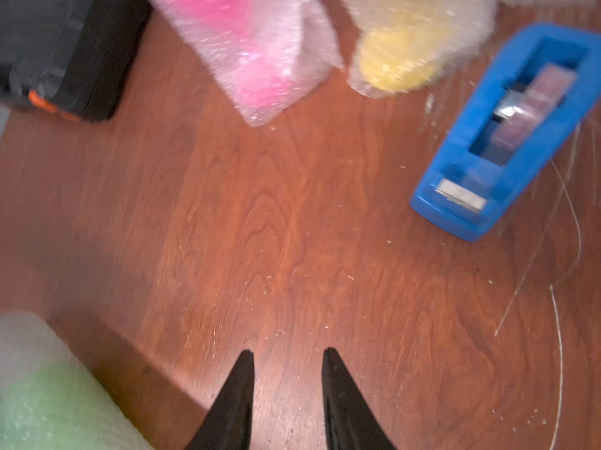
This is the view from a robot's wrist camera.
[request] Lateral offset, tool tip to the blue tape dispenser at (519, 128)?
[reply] 0.126 metres right.
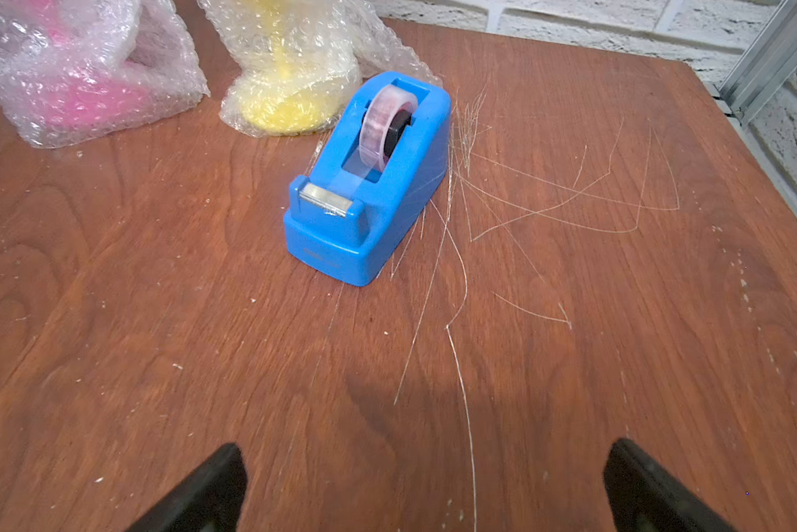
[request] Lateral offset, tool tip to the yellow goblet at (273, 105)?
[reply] 0.102 metres left.
